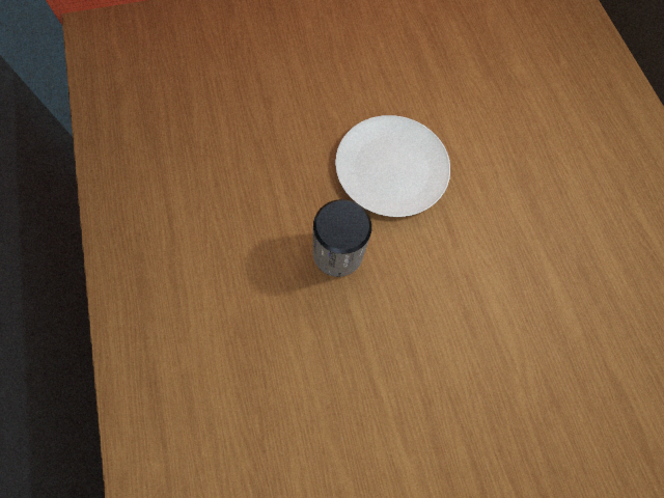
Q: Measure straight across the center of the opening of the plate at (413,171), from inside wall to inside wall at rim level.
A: 177 mm
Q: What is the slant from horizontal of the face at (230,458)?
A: 0°
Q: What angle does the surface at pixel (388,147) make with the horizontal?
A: 0°
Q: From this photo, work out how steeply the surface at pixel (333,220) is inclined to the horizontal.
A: 0°
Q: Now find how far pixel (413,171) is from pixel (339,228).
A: 219 mm
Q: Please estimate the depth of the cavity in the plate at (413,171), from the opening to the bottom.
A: 13 mm
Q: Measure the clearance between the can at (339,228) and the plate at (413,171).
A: 41 mm
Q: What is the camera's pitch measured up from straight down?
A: 20°
